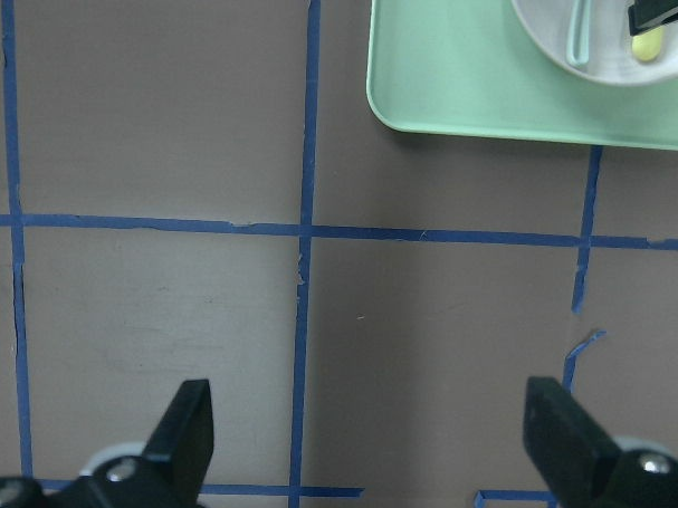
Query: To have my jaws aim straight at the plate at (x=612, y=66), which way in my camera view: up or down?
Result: Shift up, then it points at the plate at (x=612, y=66).
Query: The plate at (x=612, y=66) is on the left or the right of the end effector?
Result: Right, judging by the image.
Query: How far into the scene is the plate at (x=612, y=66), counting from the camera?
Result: Maybe 422mm.
